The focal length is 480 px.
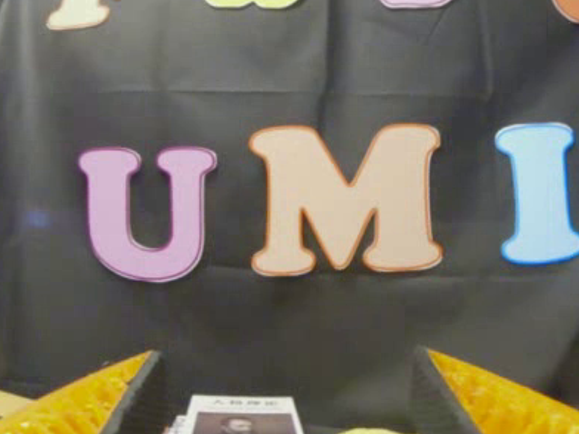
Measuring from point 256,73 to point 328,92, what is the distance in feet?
0.57

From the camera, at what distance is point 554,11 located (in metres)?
0.94

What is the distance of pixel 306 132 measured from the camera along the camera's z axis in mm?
1004

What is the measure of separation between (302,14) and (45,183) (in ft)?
2.54

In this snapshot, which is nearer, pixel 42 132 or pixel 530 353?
pixel 530 353

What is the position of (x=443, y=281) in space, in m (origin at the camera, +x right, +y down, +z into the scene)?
(0.309, 0.153, 0.938)

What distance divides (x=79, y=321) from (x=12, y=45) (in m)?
0.87

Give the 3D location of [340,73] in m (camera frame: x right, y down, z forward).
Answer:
(0.112, -0.360, 1.013)

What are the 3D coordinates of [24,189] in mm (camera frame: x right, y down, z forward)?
(-652, -63, 1068)

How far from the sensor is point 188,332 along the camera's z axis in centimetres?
100.4

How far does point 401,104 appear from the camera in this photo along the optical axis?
38.84 inches

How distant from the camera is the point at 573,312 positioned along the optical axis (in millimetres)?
867

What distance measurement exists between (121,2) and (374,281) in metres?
1.03

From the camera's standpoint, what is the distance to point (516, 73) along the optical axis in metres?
0.95

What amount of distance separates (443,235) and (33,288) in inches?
36.80

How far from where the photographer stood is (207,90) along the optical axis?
3.445 feet

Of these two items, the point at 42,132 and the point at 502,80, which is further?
the point at 42,132

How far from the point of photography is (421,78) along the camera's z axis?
0.98 m

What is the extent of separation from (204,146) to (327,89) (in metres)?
0.30

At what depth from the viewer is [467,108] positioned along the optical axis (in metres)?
0.96
